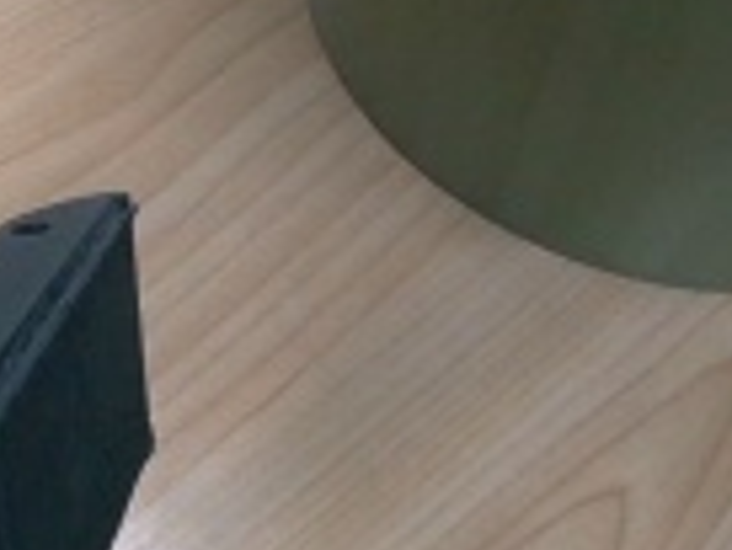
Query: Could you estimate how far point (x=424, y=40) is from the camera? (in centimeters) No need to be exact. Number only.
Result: 21
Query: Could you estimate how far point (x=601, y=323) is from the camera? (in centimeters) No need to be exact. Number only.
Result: 22
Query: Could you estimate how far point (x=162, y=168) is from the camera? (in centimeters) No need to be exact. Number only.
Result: 23
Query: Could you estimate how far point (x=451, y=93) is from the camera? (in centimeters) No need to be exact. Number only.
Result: 21
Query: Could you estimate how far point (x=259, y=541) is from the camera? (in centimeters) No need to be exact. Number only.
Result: 19
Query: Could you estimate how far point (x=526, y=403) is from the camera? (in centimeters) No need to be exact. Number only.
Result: 21
